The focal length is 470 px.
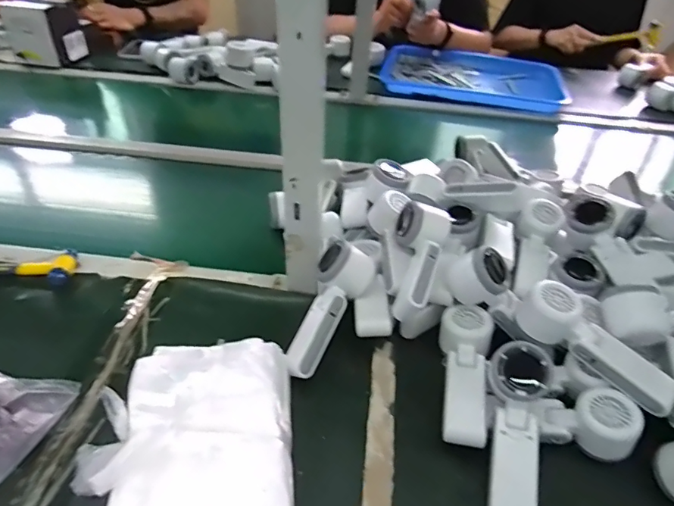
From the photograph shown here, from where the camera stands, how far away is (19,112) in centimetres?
136.9

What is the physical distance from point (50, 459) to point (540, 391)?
48.1cm

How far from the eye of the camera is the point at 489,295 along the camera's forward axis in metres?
0.549

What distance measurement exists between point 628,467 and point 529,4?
152.4 cm

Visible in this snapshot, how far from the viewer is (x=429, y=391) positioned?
0.538 m

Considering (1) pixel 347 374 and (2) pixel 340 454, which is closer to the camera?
(2) pixel 340 454

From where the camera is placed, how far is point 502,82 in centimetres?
130.4

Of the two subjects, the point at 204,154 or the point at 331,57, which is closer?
the point at 204,154

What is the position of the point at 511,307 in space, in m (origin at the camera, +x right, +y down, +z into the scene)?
(0.207, 0.064, 0.557)

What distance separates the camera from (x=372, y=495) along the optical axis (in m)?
0.448

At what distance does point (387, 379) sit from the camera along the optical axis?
1.788ft

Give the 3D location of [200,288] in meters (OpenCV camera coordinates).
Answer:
(-0.175, 0.046, 0.600)

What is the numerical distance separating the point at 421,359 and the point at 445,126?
1179mm

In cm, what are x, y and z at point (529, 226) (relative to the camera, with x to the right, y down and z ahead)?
(26.5, -3.6, 64.5)

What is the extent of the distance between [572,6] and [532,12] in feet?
0.396

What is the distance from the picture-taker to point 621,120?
1.152 m

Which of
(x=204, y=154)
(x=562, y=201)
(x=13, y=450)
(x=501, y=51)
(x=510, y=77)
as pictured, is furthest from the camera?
(x=501, y=51)

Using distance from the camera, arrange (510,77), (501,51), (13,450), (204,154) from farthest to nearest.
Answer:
(501,51) > (510,77) > (204,154) > (13,450)

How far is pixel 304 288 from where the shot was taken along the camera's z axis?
24.89 inches

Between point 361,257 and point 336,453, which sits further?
point 361,257

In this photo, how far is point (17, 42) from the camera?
1224 mm

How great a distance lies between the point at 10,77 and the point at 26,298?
36.89 inches

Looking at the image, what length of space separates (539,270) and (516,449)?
0.259 metres
